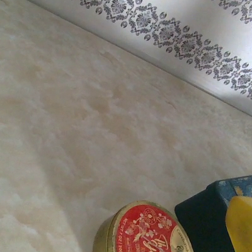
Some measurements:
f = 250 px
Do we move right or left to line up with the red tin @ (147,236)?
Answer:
Right
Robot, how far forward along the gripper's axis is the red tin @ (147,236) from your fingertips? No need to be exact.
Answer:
10cm
